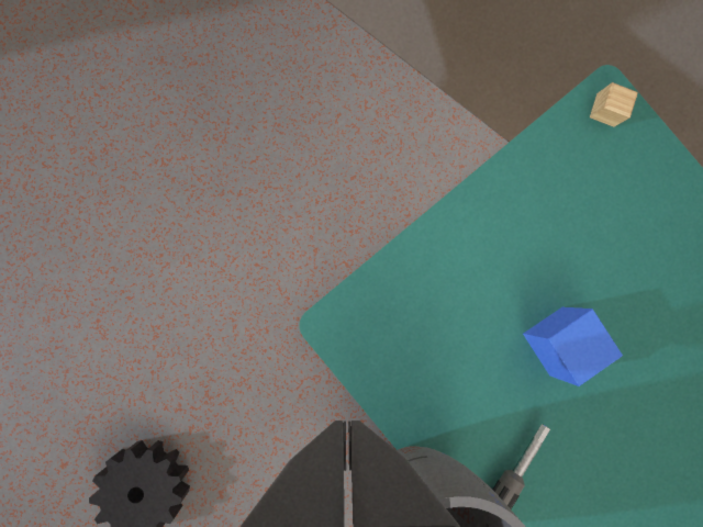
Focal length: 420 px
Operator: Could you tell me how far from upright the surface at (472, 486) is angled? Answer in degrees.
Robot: 1
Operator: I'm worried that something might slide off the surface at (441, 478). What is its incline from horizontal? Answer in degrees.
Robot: 89
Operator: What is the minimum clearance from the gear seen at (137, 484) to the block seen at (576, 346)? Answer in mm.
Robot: 230
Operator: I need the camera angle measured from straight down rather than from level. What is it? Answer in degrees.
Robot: 5
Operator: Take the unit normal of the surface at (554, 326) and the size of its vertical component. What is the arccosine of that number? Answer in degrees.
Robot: 90
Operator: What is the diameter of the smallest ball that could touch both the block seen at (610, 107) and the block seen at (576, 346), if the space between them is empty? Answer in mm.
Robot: 131
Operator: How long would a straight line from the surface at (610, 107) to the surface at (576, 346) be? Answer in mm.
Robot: 158
